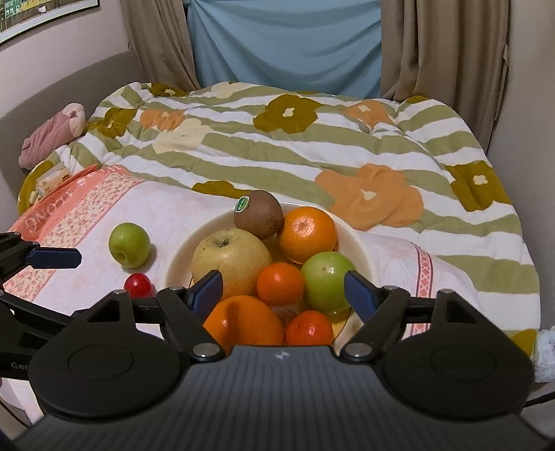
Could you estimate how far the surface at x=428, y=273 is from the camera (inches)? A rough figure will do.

Looks like 10 inches.

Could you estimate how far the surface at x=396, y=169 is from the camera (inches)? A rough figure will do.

Looks like 26 inches.

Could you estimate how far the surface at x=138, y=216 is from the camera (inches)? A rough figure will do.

Looks like 14 inches.

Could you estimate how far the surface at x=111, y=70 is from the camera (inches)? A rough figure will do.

Looks like 44 inches.

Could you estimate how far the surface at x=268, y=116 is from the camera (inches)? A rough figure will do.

Looks like 36 inches.

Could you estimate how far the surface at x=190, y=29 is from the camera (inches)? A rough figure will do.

Looks like 50 inches.

